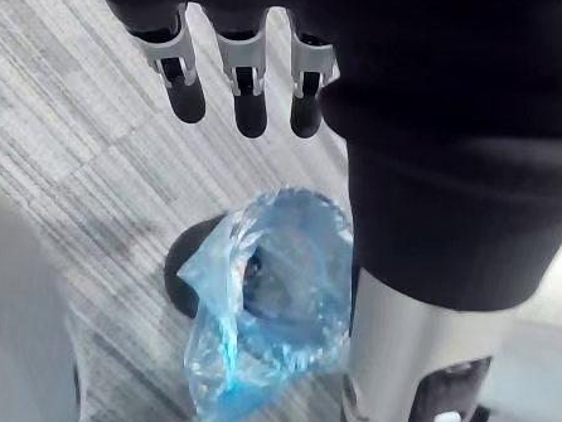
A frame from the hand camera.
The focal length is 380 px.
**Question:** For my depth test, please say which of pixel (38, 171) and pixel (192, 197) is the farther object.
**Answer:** Pixel (192, 197)

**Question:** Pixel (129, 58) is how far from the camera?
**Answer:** 61.9 cm

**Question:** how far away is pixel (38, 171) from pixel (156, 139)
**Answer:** 16.4 cm

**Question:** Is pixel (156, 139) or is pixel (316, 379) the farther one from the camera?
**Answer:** Pixel (316, 379)

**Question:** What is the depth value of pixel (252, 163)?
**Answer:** 72.7 cm

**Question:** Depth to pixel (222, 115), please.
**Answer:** 69.9 cm

